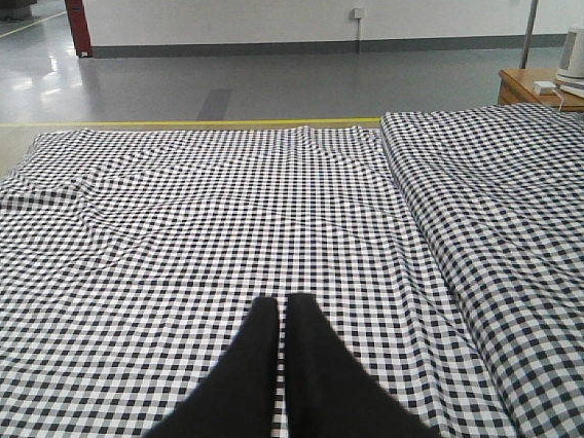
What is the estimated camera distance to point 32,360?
2.341ft

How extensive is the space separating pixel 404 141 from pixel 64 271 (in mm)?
808

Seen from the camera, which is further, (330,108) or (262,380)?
(330,108)

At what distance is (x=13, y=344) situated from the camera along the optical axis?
74.0cm

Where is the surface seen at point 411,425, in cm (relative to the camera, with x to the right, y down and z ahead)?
(1.6, 2.7, 6.9)

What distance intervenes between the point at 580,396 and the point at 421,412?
0.173 metres

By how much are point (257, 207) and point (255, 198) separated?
0.038 metres

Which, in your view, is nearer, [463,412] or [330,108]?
[463,412]

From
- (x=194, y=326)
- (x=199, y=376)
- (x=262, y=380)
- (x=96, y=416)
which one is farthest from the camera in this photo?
(x=194, y=326)

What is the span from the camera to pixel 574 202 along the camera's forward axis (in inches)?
35.71

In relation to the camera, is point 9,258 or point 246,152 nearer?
point 9,258

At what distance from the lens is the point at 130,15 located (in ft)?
13.536

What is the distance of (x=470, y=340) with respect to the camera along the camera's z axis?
716 mm

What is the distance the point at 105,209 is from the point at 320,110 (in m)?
2.140

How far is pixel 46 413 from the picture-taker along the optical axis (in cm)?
63.4

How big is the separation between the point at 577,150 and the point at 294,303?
3.773 feet

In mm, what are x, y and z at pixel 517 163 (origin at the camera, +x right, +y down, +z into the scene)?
(469, -115, 1071)

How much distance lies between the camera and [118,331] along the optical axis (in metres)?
0.756

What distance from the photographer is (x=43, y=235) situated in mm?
998

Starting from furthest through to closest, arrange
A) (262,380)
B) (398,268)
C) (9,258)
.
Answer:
(9,258), (398,268), (262,380)

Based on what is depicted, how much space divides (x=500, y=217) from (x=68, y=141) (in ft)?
3.777

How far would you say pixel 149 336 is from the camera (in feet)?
2.440

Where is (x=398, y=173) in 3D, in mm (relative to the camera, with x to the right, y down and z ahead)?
(240, -103, 1151)
